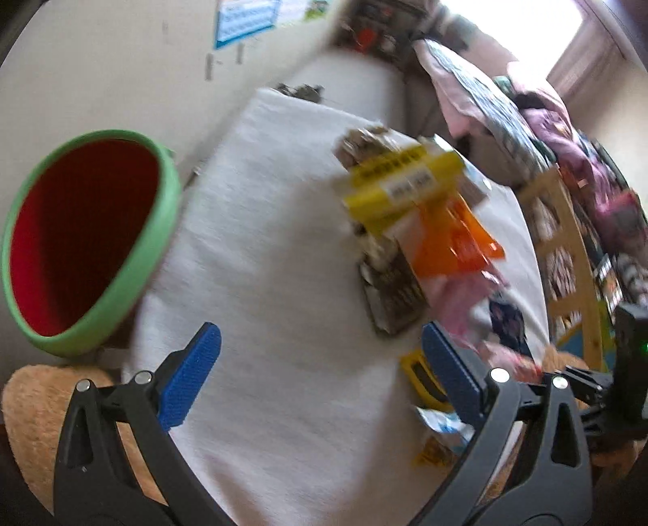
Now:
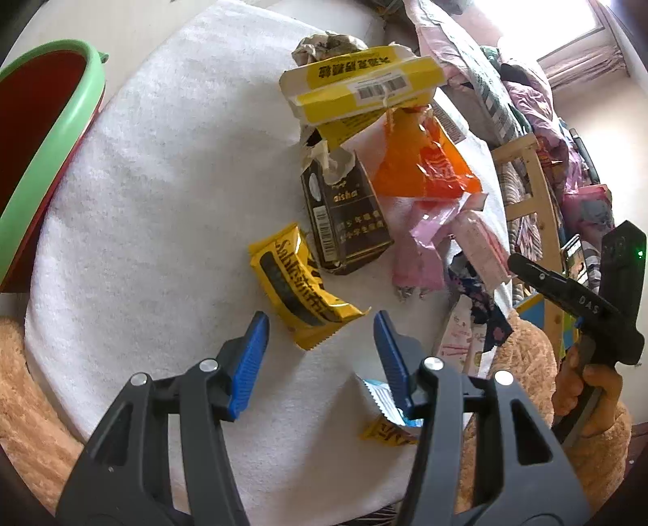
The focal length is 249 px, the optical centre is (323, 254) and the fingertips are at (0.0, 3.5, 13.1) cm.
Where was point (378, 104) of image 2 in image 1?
[410, 202]
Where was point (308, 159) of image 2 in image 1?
[359, 250]
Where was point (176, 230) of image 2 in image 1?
[262, 310]
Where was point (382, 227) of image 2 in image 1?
[422, 299]
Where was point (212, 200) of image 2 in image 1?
[287, 286]
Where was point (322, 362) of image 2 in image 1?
[378, 404]
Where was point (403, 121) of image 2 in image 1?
[434, 208]
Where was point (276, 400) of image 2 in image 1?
[341, 435]
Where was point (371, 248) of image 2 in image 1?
[414, 314]
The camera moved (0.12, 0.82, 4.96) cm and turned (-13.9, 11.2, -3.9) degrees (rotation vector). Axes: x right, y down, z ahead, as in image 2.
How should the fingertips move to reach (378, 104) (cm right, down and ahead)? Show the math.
Same point in image 1: (410, 202)
Lens distortion: too large to triangulate
Depth by eye: about 13.7 cm
Right of the camera: about 3.6 cm
Down from the camera: about -9.7 cm
Offset = (right, down, depth) - fingertips = (3.6, -9.7, 13.7) - (0.0, 3.5, 13.1) = (3.6, -13.2, 0.6) cm
Is that point where the fingertips would close? no
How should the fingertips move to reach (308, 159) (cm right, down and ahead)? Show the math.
Same point in image 1: (359, 250)
Lens distortion: too large to triangulate
Depth by eye: about 15.8 cm
Right of the camera: about -1.0 cm
Down from the camera: about -6.4 cm
Offset = (right, down, depth) - fingertips = (-1.0, -6.4, 15.8) - (0.0, 3.5, 13.1) = (-1.0, -9.9, 2.7) cm
Is that point where the fingertips would close? no
